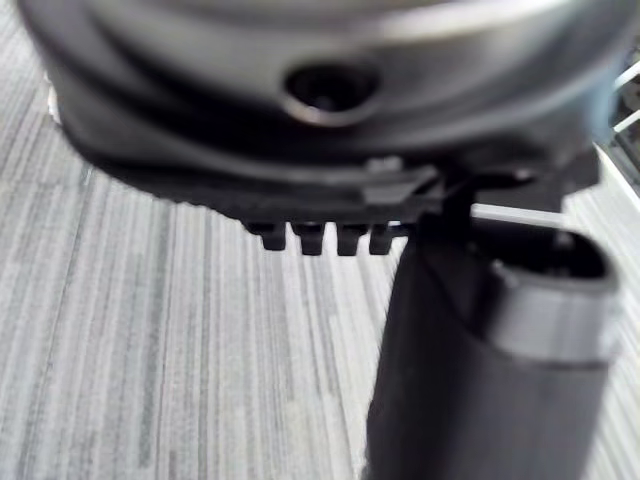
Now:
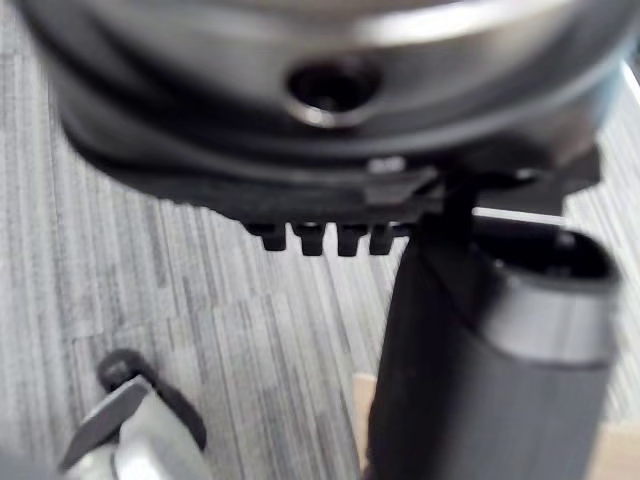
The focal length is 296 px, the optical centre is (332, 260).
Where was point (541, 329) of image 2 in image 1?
moved
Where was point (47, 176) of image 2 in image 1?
[50, 320]
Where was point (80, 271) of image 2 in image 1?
[55, 440]
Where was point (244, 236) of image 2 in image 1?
[251, 392]
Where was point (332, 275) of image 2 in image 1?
[346, 443]
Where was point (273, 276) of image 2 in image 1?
[277, 446]
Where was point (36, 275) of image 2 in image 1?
[6, 443]
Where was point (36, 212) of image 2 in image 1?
[26, 363]
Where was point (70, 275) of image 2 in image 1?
[43, 445]
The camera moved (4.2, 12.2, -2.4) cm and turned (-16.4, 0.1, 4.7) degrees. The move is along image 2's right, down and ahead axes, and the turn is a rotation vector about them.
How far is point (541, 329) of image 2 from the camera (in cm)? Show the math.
Same point in image 1: it moved, so can't triangulate
Estimated depth: about 3.5 cm
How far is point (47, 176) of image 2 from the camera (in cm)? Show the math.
Same point in image 1: (50, 320)
Lens distortion: small
With the camera's turn undone = (50, 320) rotated by (16.4, -0.1, -4.7) degrees = (59, 257)
Disparity in y = 257 - 176 = 81 px
Pixels from centre = 257 - 260 = -3 px
Depth = (focal length * move down - pixels from centre * move ahead) / disparity = (296 * 12.2 - (-3) * (-2.4)) / 81 = (3611.2 - 7.2) / 81 = 3604 / 81 = 44.5 cm
